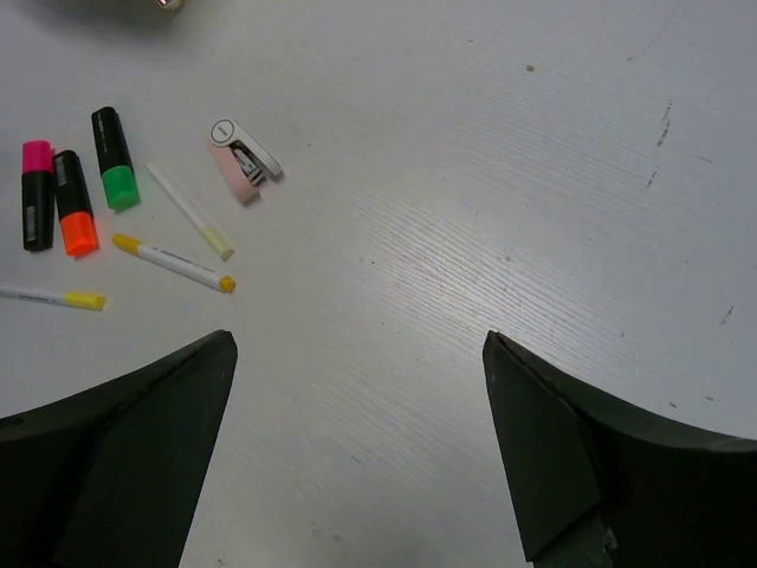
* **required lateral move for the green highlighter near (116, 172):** left
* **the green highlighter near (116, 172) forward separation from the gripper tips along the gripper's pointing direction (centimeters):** 25.1
